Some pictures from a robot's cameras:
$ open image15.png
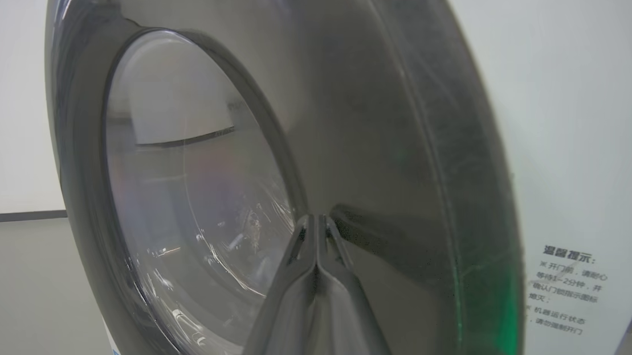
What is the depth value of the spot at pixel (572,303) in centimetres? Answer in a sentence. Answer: The distance from the camera to the spot at pixel (572,303) is 11.9 centimetres.
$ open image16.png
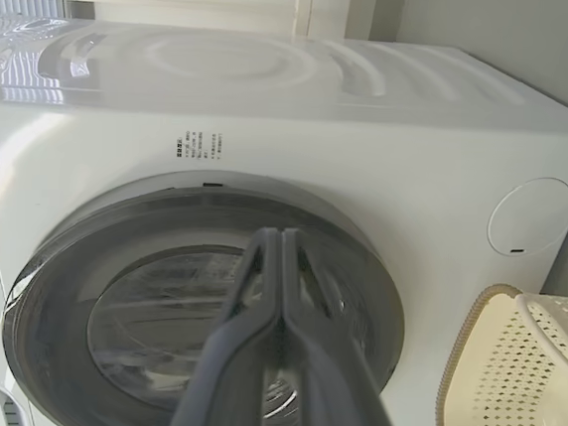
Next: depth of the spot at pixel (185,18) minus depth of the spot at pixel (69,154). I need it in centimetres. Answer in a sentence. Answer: From the viewpoint, the spot at pixel (185,18) is farther than the spot at pixel (69,154) by approximately 72.7 centimetres.
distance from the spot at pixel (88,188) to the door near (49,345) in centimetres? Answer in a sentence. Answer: Taking depth into account, the spot at pixel (88,188) and the door near (49,345) are 20.1 centimetres apart.
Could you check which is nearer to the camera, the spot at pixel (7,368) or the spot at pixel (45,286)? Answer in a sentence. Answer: When the spot at pixel (7,368) and the spot at pixel (45,286) are compared by distance to the camera, the closer is the spot at pixel (45,286).
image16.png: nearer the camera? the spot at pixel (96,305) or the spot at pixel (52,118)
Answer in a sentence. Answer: Checking the spot at pixel (96,305) against the spot at pixel (52,118), the one with less depth is the spot at pixel (52,118).
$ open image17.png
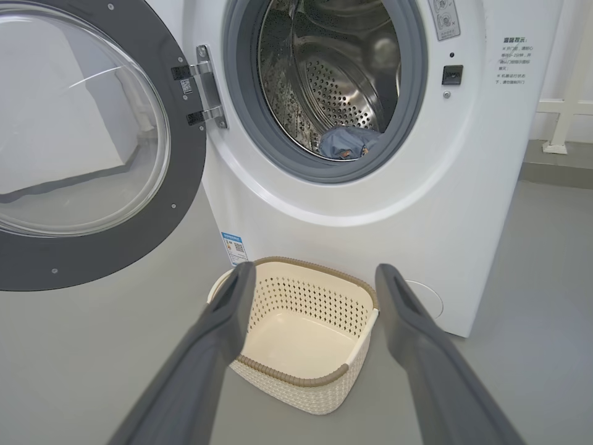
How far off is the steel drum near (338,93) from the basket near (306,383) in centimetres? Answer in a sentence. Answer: The vector from the basket near (306,383) to the steel drum near (338,93) has a length of 64.3 centimetres.
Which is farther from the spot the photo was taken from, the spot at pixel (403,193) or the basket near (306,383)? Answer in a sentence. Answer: Depth comparison of the spot at pixel (403,193) and the basket near (306,383): the farther is the spot at pixel (403,193).
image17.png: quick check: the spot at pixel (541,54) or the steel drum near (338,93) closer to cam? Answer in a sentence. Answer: Comparing the spot at pixel (541,54) and the steel drum near (338,93), the smaller distance from the camera belongs to the spot at pixel (541,54).
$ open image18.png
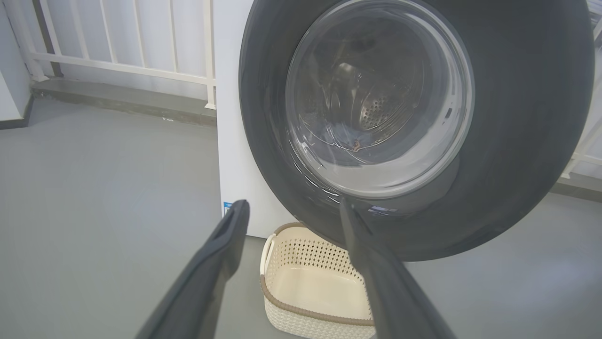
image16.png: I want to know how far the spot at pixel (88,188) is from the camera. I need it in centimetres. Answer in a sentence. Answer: The image puts the spot at pixel (88,188) at a depth of 49.1 centimetres.
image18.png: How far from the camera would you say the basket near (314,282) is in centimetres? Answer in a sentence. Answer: The scene depth at the basket near (314,282) is 59.7 centimetres.
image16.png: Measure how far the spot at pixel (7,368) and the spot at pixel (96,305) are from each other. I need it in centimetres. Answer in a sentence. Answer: The distance of the spot at pixel (7,368) from the spot at pixel (96,305) is about 17.4 centimetres.
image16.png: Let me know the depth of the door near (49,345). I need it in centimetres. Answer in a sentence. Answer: The z-distance from the camera to the door near (49,345) is 56.1 centimetres.
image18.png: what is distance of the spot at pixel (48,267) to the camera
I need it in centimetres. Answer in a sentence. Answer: The spot at pixel (48,267) sits 51.0 centimetres from the camera.
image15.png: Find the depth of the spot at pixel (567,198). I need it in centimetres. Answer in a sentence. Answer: The distance between the lens and the spot at pixel (567,198) is 11.4 centimetres.
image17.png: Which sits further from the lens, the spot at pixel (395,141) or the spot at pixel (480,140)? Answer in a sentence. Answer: Out of the spot at pixel (480,140) and the spot at pixel (395,141), the one further from the camera is the spot at pixel (395,141).
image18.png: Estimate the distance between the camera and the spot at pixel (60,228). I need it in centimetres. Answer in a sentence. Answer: The distance between the lens and the spot at pixel (60,228) is 60.6 centimetres.
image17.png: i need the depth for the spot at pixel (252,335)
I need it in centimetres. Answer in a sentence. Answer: From where the picture was taken, the spot at pixel (252,335) is about 62.5 centimetres away.
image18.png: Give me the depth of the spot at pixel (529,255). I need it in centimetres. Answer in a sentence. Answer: The distance from the camera to the spot at pixel (529,255) is 78.7 centimetres.
